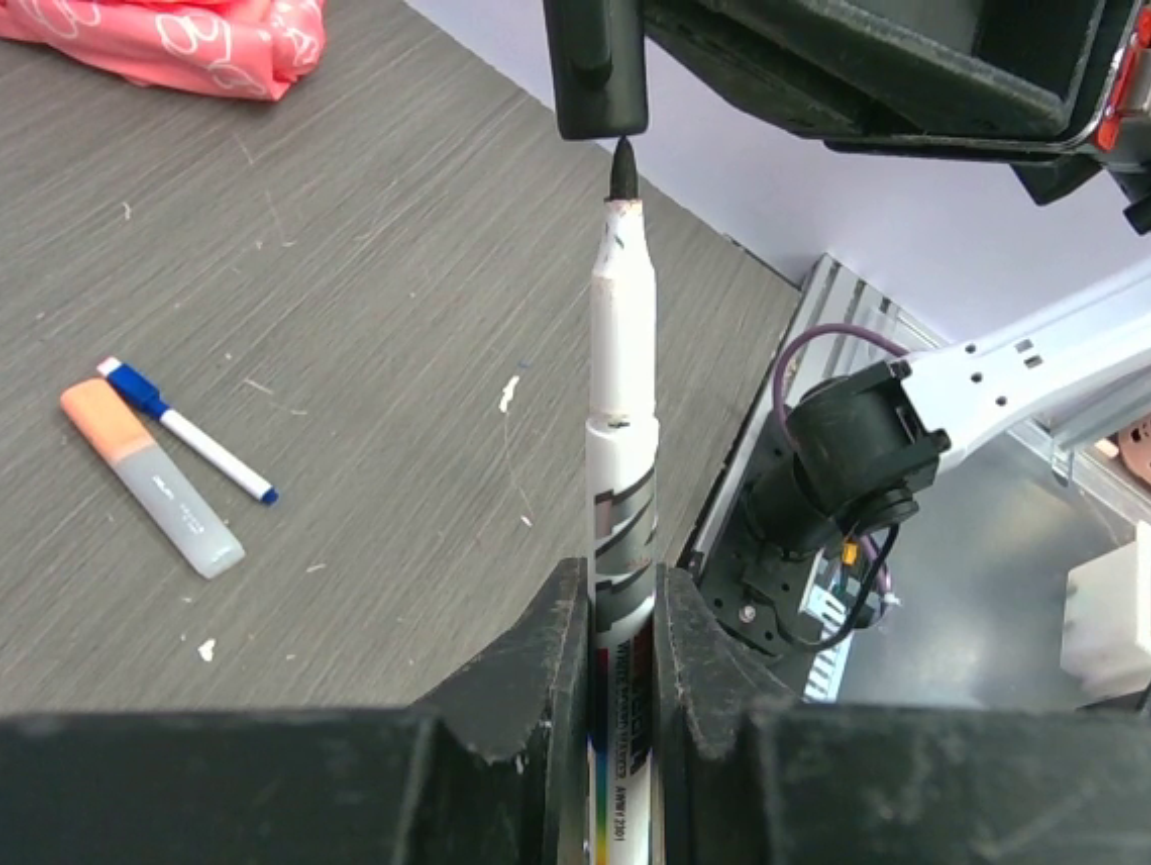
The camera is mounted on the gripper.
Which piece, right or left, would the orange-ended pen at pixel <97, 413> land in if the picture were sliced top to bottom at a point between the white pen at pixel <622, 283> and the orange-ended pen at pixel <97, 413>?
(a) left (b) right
a
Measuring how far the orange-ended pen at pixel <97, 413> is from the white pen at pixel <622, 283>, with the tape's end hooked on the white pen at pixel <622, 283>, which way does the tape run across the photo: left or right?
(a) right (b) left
b
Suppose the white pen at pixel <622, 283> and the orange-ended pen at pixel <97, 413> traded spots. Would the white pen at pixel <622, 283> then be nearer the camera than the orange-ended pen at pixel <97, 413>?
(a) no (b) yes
a
